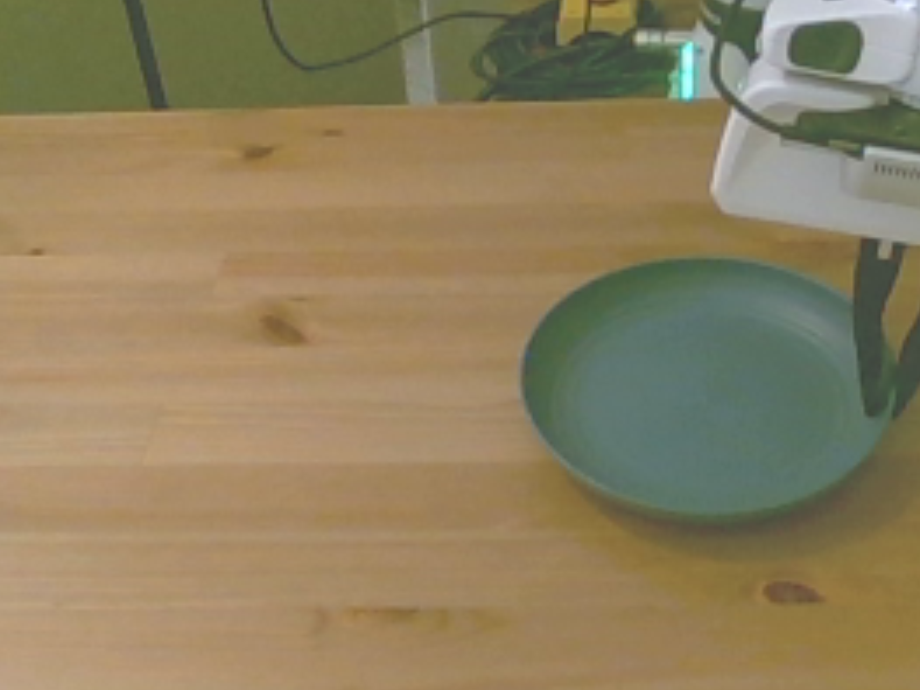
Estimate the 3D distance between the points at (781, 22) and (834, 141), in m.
0.061
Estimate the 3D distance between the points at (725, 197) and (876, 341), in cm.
10.6
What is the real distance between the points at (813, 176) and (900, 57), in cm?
7.7
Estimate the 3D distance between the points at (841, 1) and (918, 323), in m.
0.161
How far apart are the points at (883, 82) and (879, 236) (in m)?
0.090
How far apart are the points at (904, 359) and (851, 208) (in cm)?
8.7
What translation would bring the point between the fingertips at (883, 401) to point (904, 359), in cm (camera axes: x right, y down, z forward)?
0.4, -2.4, -2.5
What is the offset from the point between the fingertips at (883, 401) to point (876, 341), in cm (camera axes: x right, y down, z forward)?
-0.9, -3.3, -2.5
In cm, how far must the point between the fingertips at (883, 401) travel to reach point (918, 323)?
5.5
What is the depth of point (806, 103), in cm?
60.0
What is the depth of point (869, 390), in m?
0.670
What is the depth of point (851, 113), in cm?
60.0
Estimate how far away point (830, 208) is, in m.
0.627
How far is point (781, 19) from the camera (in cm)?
60.1
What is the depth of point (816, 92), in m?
0.596
